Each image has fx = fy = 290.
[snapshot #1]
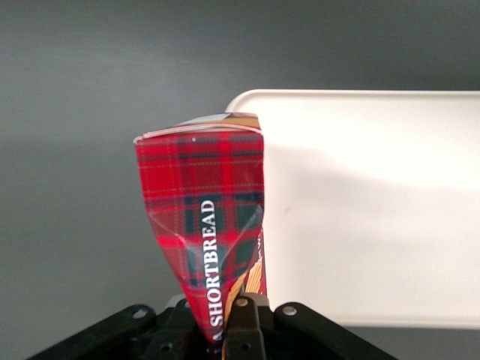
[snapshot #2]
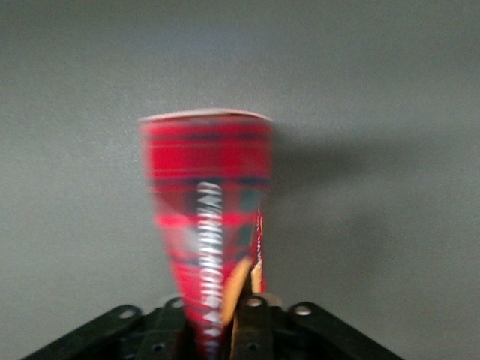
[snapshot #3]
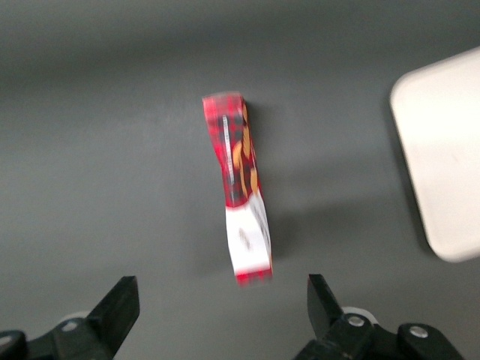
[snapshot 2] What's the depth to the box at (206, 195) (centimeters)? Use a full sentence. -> From the lens, the box at (206, 195) is about 11.5 centimeters away.
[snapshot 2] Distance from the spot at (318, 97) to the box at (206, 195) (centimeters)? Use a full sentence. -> Taking depth into account, the box at (206, 195) and the spot at (318, 97) are 12.3 centimeters apart.
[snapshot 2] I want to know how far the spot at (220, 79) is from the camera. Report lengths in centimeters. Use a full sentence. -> The spot at (220, 79) sits 19.8 centimeters from the camera.
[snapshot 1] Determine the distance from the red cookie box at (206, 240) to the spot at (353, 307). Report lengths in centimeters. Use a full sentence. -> Between the red cookie box at (206, 240) and the spot at (353, 307), the distance is 31.2 centimeters.
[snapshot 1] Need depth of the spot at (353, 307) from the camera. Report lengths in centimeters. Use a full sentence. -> Seen from the camera, the spot at (353, 307) lies at a depth of 34.3 centimeters.
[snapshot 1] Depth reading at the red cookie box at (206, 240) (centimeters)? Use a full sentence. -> From where the picture was taken, the red cookie box at (206, 240) is about 9.8 centimeters away.
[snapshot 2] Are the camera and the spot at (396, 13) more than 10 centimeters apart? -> Yes
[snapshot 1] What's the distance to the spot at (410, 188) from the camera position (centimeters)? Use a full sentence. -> The camera depth at the spot at (410, 188) is 32.1 centimeters.
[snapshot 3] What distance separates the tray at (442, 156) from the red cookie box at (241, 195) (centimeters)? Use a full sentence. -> Taking depth into account, the tray at (442, 156) and the red cookie box at (241, 195) are 29.8 centimeters apart.
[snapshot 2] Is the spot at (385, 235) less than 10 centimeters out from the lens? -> No
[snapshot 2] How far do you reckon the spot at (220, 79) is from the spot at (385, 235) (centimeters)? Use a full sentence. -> Between the spot at (220, 79) and the spot at (385, 235), the distance is 16.0 centimeters.
